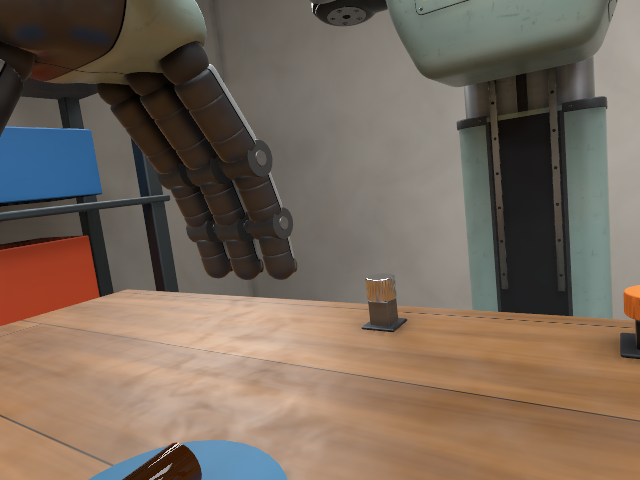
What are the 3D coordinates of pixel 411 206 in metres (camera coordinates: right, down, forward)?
(0.530, -0.194, 2.600)

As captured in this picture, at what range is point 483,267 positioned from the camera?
32.56 inches

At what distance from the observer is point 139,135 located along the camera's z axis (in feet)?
0.701

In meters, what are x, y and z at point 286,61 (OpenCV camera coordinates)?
(-0.216, -1.152, 2.895)

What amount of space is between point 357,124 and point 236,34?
1138 mm

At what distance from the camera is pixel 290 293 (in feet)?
10.541

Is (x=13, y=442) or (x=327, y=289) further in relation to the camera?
(x=327, y=289)

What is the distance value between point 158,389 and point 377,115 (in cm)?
247.8

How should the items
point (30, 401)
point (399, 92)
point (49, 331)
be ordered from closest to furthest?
point (30, 401) < point (49, 331) < point (399, 92)

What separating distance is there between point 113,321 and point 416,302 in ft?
7.607

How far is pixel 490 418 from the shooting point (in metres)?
0.242

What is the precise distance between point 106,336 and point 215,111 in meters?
0.379

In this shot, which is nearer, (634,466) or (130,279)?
(634,466)

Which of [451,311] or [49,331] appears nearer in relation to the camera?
[451,311]

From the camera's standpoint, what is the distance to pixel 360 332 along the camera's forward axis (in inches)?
15.71

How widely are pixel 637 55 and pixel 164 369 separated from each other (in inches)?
91.83

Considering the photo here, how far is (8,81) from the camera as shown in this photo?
141mm

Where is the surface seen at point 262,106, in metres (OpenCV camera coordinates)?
(-0.393, -0.911, 3.063)

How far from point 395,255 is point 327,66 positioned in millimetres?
1224

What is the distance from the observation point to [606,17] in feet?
1.876

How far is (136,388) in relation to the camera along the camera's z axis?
0.335 meters

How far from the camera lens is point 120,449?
25.4 centimetres

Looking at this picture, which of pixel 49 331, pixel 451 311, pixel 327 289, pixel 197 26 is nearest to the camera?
pixel 197 26
